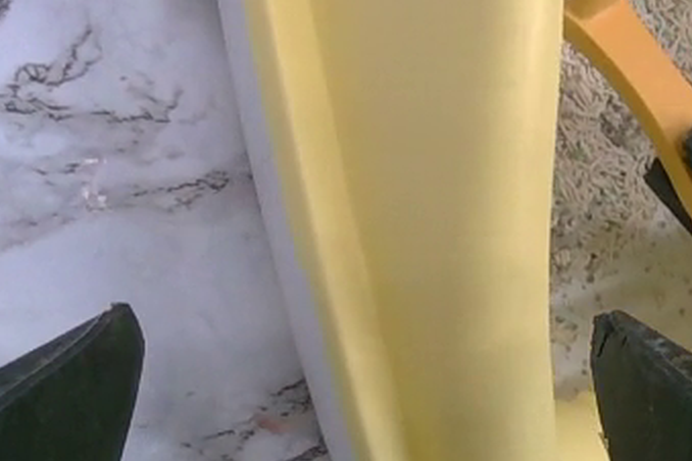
Determine whether the small orange plastic scoop is within 0.3 m of the end-effector fingertips.
Yes
